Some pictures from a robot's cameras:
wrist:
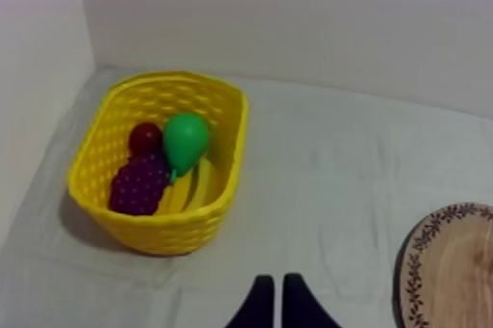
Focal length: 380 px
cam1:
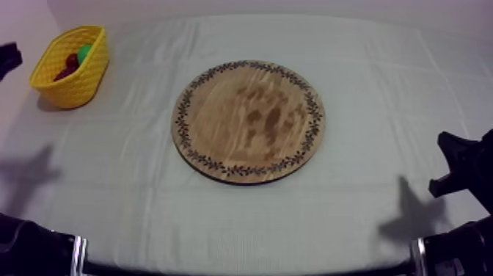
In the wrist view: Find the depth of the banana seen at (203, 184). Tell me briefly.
Approximately 19.6 in.
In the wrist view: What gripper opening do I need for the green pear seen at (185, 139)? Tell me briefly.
About 2.3 in, judging by the image.
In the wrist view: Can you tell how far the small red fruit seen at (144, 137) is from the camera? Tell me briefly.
Estimated at 18.9 in.
